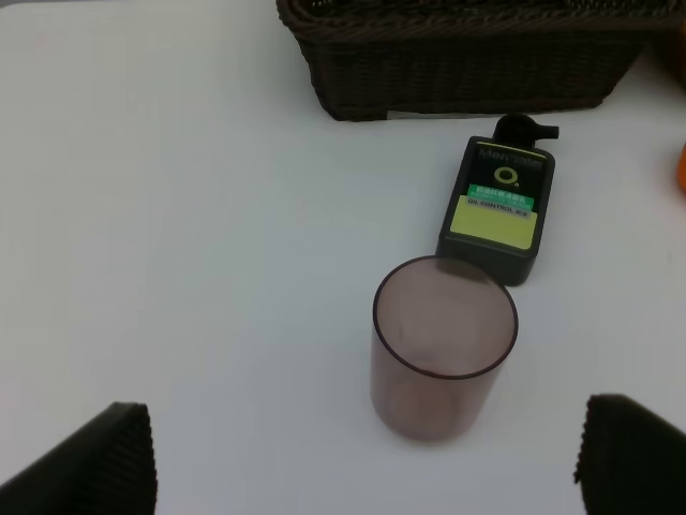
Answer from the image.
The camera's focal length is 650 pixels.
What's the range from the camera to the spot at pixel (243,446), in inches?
14.8
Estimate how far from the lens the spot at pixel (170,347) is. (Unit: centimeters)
41.2
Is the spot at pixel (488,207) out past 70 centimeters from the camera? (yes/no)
No
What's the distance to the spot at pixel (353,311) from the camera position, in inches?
16.9
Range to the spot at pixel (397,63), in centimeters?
48.3
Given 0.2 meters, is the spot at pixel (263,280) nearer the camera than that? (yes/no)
No
